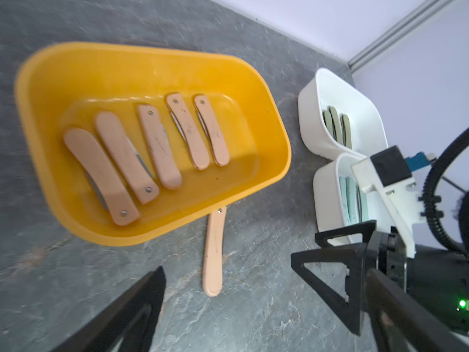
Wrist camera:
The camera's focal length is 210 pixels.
Counting only the direction the gripper points, the yellow tub located at (x=76, y=80) is ahead of the jaw tips by 14.1 centimetres.
The gripper's vertical error to the yellow tub located at (x=76, y=80), expressed in its own frame, is 7.0 centimetres up.
With the gripper as reference, the yellow tub located at (x=76, y=80) sits to the left.
